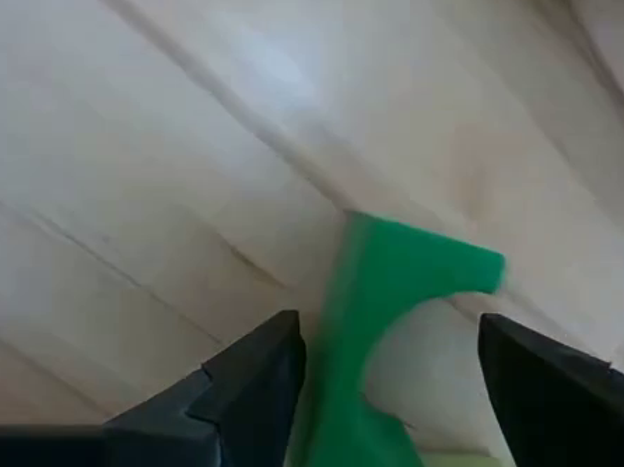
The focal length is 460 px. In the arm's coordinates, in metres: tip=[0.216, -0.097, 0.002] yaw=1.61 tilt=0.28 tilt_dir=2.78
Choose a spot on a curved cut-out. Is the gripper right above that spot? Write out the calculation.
Curved cut-out: at (406, 266)
Spot straight below the gripper: (388, 319)
Gap right in the picture ≈ -0.002 m
Gap up in the picture ≈ 0.018 m
Picture right, in the arm's axes = (cos(yaw), sin(yaw)) = (cos(1.61), sin(1.61)) = (-0.039, 0.999)
Picture up, in the arm's axes = (-sin(yaw), cos(yaw)) = (-0.999, -0.039)
Move = gap right · picture right + gap up · picture up = -0.002 · (-0.039, 0.999) + 0.018 · (-0.999, -0.039) = (-0.018, -0.003) m
Target = tip + move = (0.216, -0.097) + (-0.018, -0.003) = (0.198, -0.100) m
Length of the move = √((-0.018)² + (-0.003)²) = 0.018 m
Lined up (within 0.02 m)? 0.018 < 0.02, so yes
